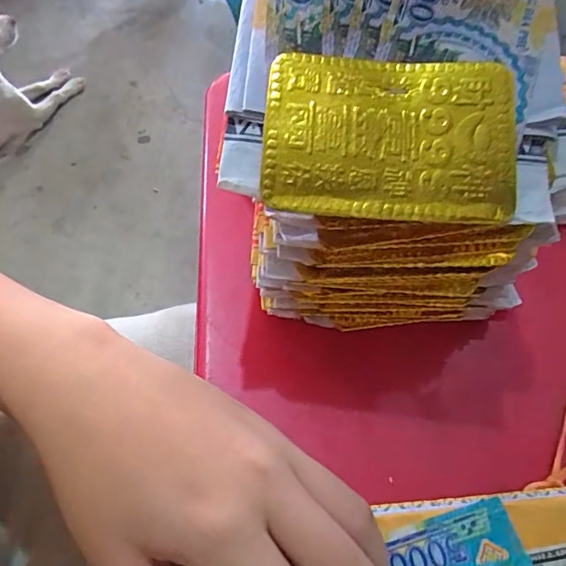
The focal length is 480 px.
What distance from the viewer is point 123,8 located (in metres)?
1.420

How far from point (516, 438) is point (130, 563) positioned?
0.576 ft

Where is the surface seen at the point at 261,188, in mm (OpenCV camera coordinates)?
(-8, -35, 177)

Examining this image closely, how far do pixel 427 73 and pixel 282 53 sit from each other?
58 millimetres

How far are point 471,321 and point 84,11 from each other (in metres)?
1.593

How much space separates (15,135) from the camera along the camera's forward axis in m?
1.015

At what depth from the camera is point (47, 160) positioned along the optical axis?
99.4cm

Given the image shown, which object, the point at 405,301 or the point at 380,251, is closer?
the point at 380,251

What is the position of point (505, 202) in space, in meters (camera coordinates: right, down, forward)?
(0.080, -0.029, 0.174)

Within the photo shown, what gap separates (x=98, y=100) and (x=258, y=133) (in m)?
1.164

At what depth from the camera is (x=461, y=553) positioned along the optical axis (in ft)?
0.624

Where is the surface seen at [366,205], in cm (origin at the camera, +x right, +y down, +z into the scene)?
(3.0, -2.8, 17.6)

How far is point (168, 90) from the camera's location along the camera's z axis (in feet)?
3.954

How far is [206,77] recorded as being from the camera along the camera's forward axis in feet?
4.431

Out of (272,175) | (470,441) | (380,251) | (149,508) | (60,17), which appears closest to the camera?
(149,508)

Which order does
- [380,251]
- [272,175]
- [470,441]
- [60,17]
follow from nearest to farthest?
[272,175] → [380,251] → [470,441] → [60,17]

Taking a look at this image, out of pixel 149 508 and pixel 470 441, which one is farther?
pixel 470 441

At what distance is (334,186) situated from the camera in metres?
0.178

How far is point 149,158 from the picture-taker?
3.541ft

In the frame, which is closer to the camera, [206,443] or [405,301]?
[206,443]

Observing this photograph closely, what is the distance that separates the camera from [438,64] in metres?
0.188

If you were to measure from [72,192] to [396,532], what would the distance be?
0.933 meters
